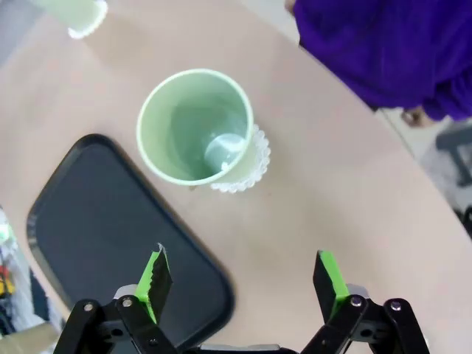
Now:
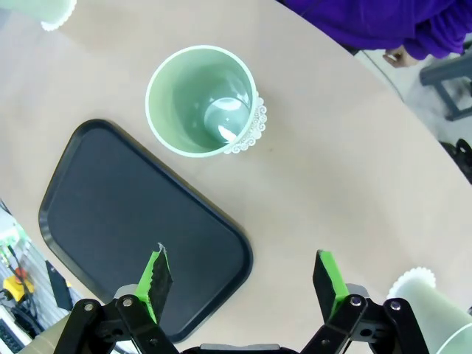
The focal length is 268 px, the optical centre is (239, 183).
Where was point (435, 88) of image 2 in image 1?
[450, 152]
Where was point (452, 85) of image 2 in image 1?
[467, 151]
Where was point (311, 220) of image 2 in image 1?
[302, 275]
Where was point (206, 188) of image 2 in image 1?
[195, 224]
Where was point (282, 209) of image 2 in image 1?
[272, 258]
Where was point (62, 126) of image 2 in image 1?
[67, 135]
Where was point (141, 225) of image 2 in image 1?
[124, 250]
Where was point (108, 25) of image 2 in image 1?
[128, 44]
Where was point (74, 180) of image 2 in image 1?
[67, 191]
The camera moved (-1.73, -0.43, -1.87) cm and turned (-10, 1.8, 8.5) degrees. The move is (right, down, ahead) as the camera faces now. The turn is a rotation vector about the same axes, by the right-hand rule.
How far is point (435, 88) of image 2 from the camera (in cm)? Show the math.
In image 1: (450, 152)
Lens distortion: too large to triangulate
Depth ≈ 106.9 cm
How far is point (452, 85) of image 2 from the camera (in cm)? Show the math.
In image 1: (467, 151)
Lens distortion: too large to triangulate
Depth ≈ 104.3 cm
